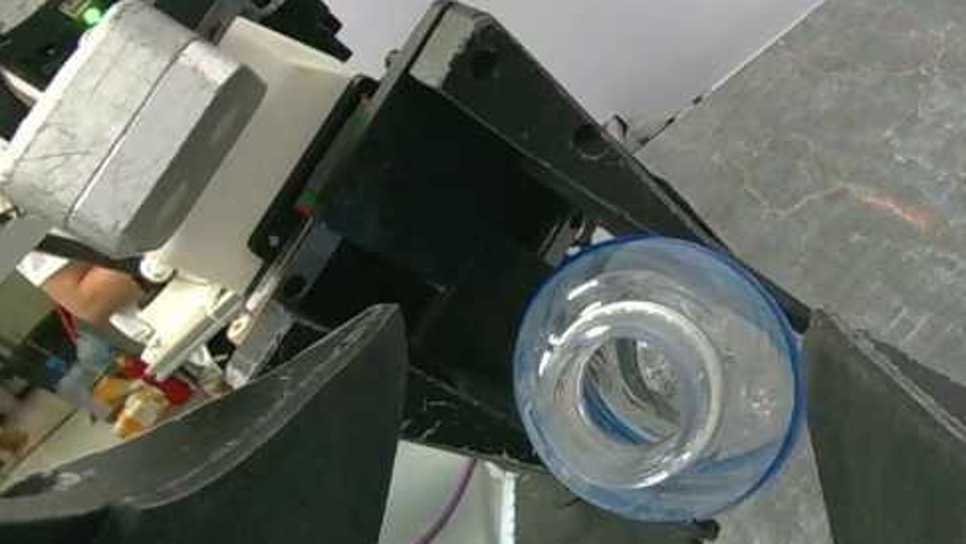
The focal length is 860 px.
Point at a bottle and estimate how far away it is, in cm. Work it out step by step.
Location: (671, 308)
Edges: (659, 239), (659, 521)
Apparent span = 521 - 239 = 282 px
Actual span ~ 5.8 cm
Depth = focal length * actual span / apparent span = 860 * 5.8 / 282 = 17.7 cm
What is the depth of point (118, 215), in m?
0.146
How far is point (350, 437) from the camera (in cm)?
11.7
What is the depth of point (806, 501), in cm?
37.6
